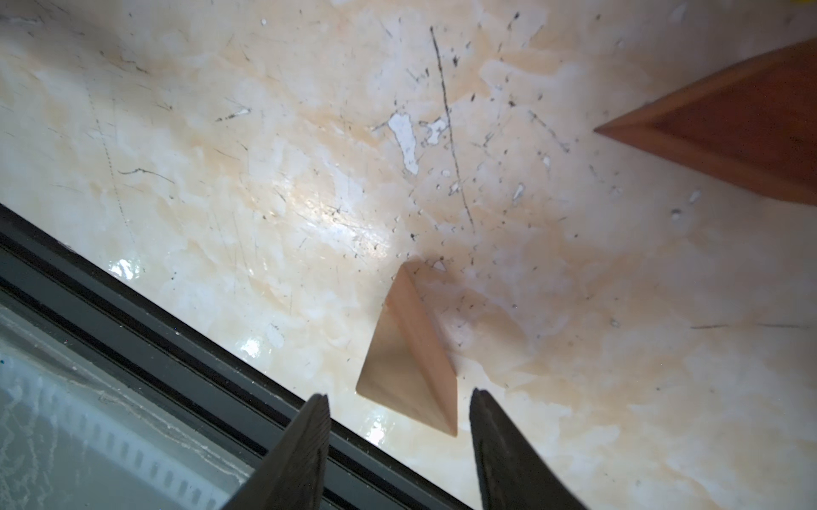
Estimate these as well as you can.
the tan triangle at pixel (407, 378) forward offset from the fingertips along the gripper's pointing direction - 0.8 centimeters
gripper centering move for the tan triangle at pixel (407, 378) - 0.2 centimeters to the right, 0.4 centimeters up
